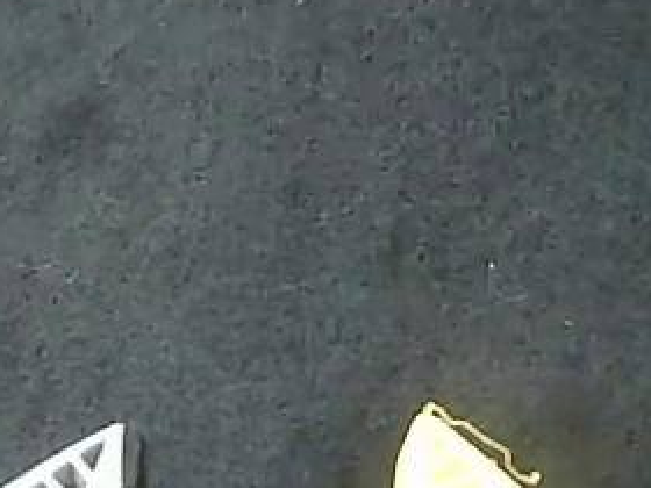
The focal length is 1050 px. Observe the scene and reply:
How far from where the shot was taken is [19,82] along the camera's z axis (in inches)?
6.99

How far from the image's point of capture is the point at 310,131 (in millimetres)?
168

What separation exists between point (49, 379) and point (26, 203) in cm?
3.0

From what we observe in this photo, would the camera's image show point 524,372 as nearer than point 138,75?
Yes

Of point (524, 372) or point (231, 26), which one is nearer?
point (524, 372)

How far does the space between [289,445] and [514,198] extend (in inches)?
1.92

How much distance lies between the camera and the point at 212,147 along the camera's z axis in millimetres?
169

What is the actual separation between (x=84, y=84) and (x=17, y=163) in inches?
0.69

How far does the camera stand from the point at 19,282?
167 mm

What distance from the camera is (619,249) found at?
0.156 meters

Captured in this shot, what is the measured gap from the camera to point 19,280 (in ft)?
0.549

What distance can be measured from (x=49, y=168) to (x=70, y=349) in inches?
1.23

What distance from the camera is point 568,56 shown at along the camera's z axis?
0.542 feet

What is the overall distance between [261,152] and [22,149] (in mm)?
41

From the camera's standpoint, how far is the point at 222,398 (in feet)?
0.517

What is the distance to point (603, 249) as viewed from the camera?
156 millimetres

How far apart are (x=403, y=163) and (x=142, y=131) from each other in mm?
43

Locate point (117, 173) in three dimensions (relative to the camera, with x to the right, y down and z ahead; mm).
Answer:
(-34, -12, 170)

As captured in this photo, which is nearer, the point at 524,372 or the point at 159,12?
the point at 524,372

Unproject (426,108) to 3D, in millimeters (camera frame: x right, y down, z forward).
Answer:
(15, -21, 166)

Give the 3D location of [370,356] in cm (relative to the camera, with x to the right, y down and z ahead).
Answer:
(0.7, 1.7, 15.6)
